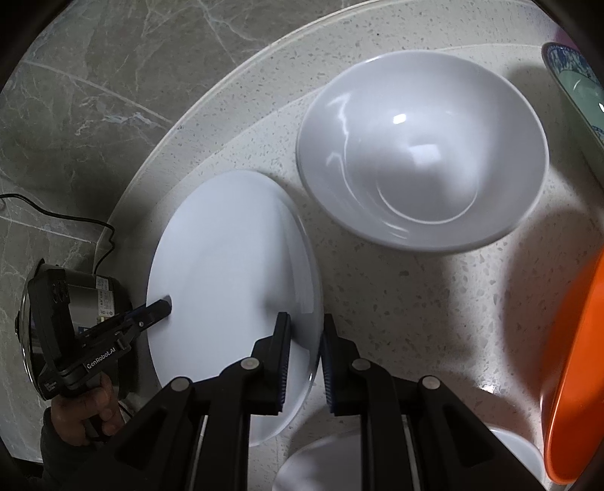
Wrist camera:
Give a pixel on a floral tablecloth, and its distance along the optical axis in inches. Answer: I don't see the floral tablecloth anywhere in the frame.
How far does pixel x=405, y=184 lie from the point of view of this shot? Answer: Looking through the camera, pixel x=405, y=184 is about 4.8 inches away.
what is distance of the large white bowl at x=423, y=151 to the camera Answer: Seen from the camera, the large white bowl at x=423, y=151 lies at a depth of 4.6 inches.
